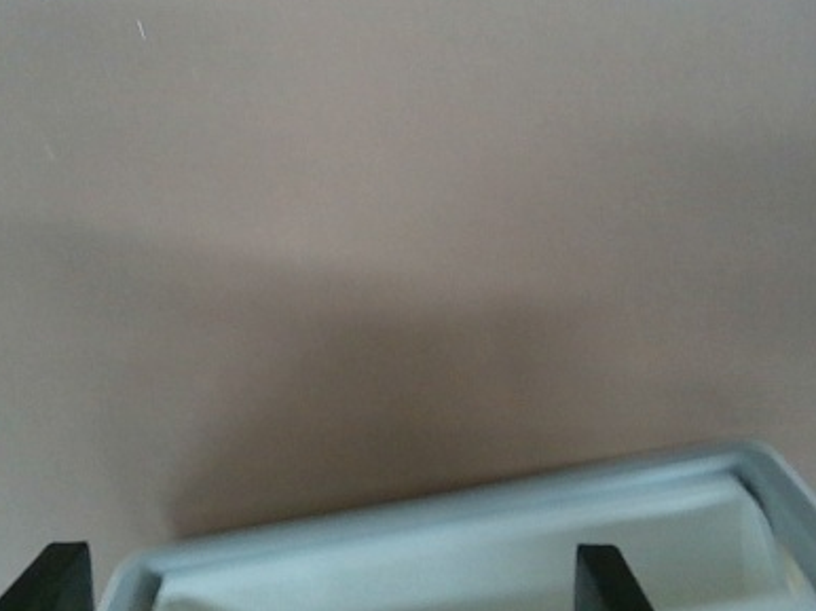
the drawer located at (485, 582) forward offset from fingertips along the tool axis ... 0.181 m.
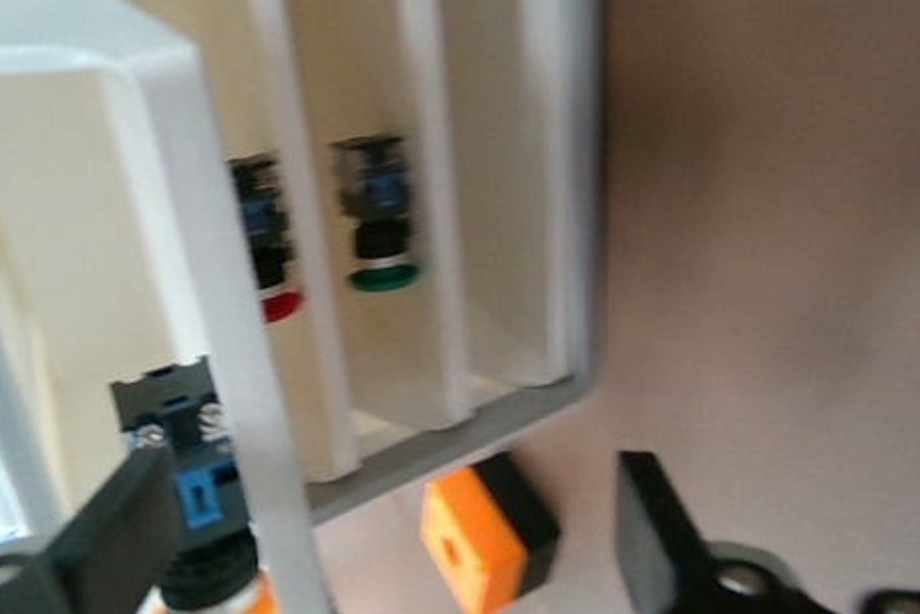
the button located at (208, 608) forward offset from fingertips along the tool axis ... 0.043 m.
